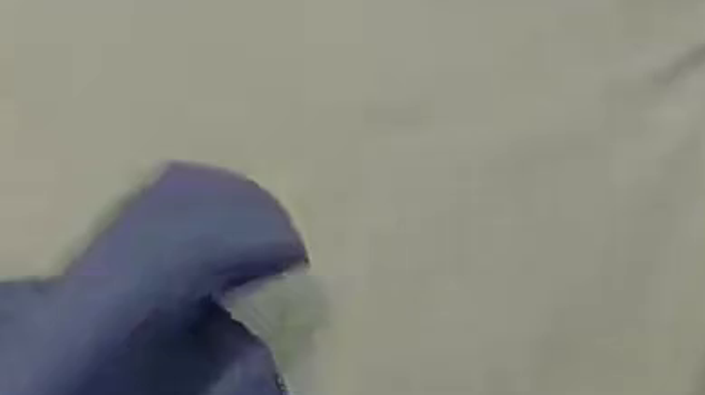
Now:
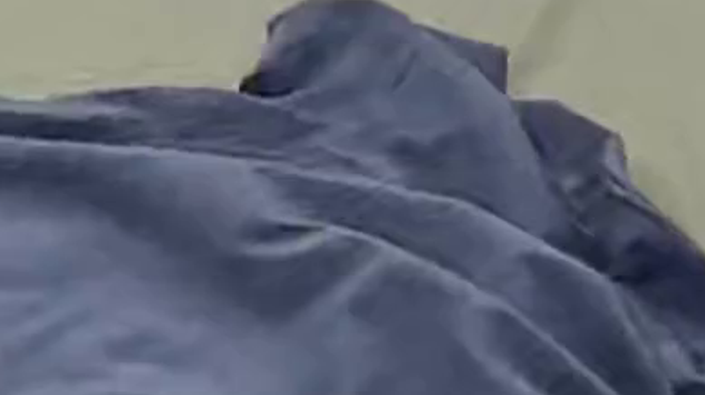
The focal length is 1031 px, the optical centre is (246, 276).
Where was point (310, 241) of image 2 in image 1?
out of view
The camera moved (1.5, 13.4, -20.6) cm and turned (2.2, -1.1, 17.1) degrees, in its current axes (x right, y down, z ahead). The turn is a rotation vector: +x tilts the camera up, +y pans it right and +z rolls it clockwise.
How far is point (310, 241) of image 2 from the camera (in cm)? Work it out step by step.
In image 1: out of view, so can't triangulate
Depth ≈ 35.1 cm
